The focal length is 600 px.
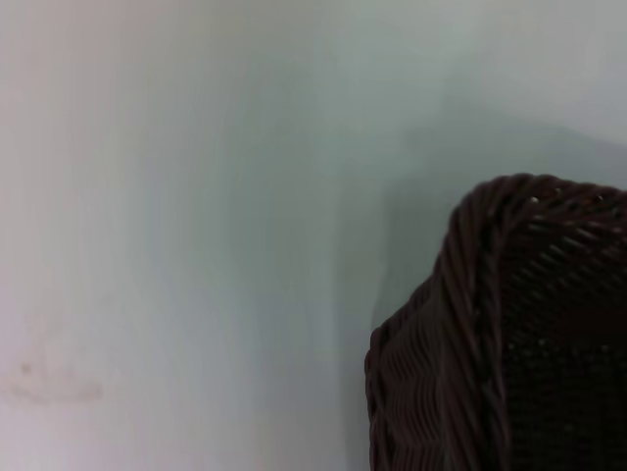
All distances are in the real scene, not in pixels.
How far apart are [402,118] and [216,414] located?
0.526 feet

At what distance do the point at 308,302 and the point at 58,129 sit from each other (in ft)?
0.415

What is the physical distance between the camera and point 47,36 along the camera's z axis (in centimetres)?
25.2

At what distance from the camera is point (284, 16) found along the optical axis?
28.0 centimetres

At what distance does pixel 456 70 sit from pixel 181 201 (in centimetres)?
15.2

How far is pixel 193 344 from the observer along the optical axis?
0.246m

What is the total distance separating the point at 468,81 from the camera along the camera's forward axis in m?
0.303

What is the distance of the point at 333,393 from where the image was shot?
0.848ft

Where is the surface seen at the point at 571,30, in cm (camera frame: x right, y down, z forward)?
(14.4, -11.3, 32.7)

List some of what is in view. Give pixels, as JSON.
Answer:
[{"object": "basket", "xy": [509, 335]}]

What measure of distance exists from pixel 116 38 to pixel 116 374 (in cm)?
14.1

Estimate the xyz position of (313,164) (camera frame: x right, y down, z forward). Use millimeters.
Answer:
(3, -34, 272)

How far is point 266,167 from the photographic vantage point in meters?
0.266

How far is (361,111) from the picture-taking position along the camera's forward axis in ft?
0.930

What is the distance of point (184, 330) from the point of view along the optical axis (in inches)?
9.70
